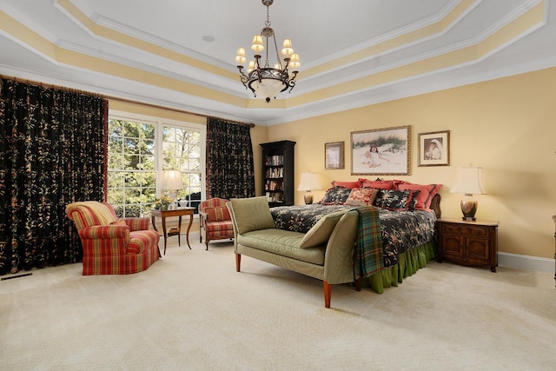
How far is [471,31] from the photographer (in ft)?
11.4

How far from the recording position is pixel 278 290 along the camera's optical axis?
120 inches

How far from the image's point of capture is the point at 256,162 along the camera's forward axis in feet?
22.7

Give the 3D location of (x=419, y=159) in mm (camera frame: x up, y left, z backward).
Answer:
(432, -2340, -4684)

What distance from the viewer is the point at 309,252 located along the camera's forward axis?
2.76m

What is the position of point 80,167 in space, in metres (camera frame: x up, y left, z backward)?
(0.27, 2.96, -4.24)

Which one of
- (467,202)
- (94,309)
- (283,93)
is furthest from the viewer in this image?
(283,93)

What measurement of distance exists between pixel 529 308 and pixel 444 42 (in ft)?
10.6

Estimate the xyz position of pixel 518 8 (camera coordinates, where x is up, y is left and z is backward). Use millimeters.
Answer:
(1864, -2526, -2971)

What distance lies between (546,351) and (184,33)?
4837 millimetres

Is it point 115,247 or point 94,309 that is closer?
point 94,309

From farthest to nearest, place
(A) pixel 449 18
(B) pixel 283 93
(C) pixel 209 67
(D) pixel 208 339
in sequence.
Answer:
1. (B) pixel 283 93
2. (C) pixel 209 67
3. (A) pixel 449 18
4. (D) pixel 208 339

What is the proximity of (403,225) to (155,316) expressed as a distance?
109 inches

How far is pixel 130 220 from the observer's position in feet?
14.3

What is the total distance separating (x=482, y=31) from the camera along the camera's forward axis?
346 centimetres

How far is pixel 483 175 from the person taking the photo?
160 inches

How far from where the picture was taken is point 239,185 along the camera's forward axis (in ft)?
21.2

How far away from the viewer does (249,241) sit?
348cm

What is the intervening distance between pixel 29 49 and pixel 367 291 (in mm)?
4670

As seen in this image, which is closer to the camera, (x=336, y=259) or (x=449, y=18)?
(x=336, y=259)

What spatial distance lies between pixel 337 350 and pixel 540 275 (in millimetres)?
3186

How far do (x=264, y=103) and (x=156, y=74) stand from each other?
217 centimetres
